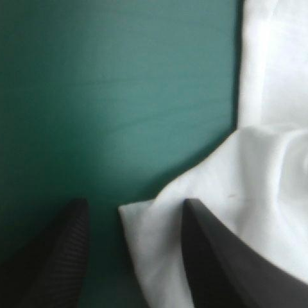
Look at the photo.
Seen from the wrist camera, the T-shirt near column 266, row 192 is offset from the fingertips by 5.3 cm right.
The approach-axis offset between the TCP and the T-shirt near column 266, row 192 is 1.5 cm.
